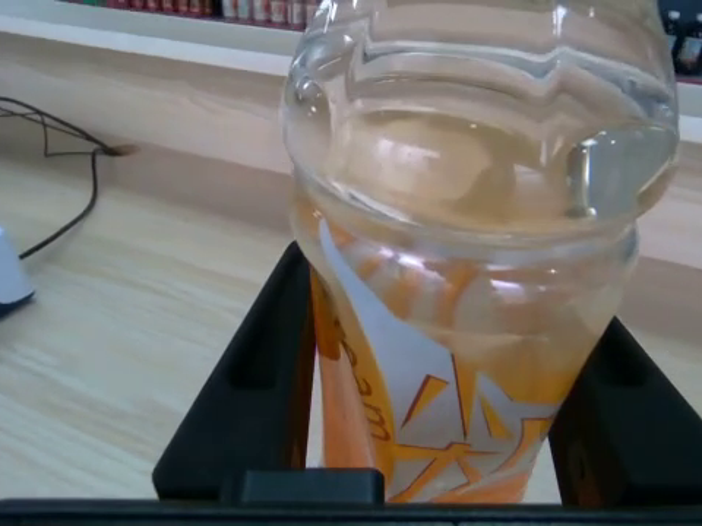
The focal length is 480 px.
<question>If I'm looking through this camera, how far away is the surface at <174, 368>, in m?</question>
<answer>0.348 m from the camera.</answer>
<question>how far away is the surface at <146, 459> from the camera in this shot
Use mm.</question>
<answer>Around 287 mm.</answer>
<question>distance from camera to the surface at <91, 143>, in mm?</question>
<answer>728 mm from the camera.</answer>
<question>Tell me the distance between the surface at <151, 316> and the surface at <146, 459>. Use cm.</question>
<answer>Just about 13.8 cm.</answer>
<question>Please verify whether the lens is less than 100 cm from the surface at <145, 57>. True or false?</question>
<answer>True.</answer>
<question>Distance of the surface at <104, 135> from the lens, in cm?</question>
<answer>Estimated at 73.1 cm.</answer>
